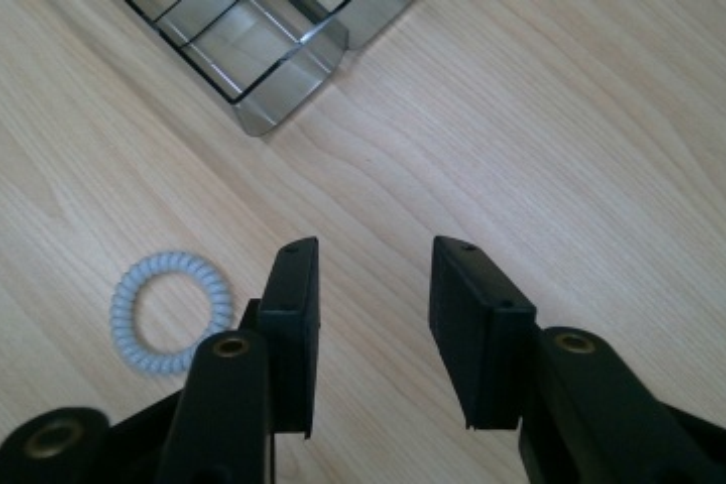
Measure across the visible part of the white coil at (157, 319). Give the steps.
Physical span ≈ 5.3 cm
Edges: (122, 355), (210, 267)
Span in the image = sqrt((210 - 122)^2 + (355 - 267)^2) = 124 px
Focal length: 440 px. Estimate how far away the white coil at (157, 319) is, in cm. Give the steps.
Distance = focal length * physical span / span in the image = 440 * 5.3 / 124 = 18.8 cm
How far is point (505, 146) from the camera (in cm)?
20.6
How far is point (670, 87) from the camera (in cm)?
21.3
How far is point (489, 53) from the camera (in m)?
0.213
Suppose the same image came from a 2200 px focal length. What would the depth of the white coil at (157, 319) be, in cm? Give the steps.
Distance = focal length * physical span / span in the image = 2200 * 5.3 / 124 = 94.0 cm
